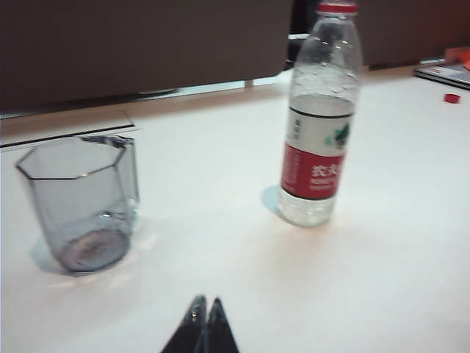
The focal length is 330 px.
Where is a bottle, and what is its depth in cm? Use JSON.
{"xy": [328, 64], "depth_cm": 28.2}
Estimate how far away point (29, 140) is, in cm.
54.7
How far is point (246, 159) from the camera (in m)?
0.506
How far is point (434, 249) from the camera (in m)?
0.343
